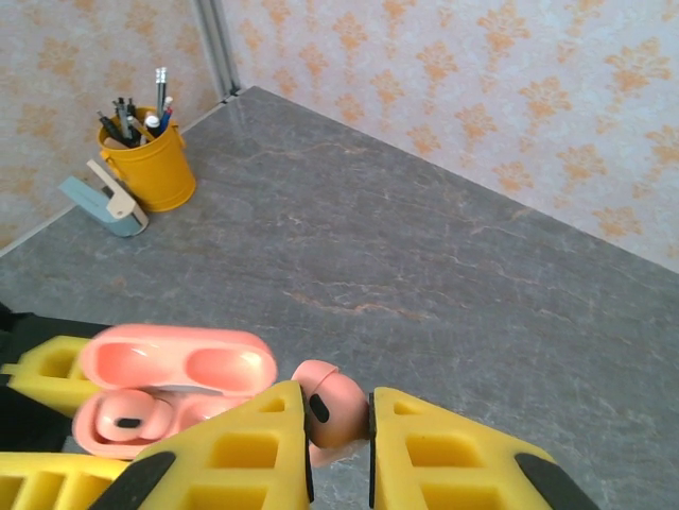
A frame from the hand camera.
**Question:** Please determine whether the spot at pixel (354,251) is closer to the camera than the spot at pixel (375,113). Write 1 for yes and 0 for no.
**Answer:** 1

**Question:** The spot at pixel (518,192) is how far from the camera in inches?
**Answer:** about 23.5 inches

**Question:** In the actual world, the spot at pixel (375,113) is how far from the spot at pixel (276,24) in inches?
**Answer:** about 8.5 inches

**Question:** What distance is the spot at pixel (53,343) from the camera at in inches?
**Answer:** about 5.7 inches

**Question:** the camera and the spot at pixel (660,423) less than 9.3 inches apart? Write 1 for yes and 0 for no.
**Answer:** 0

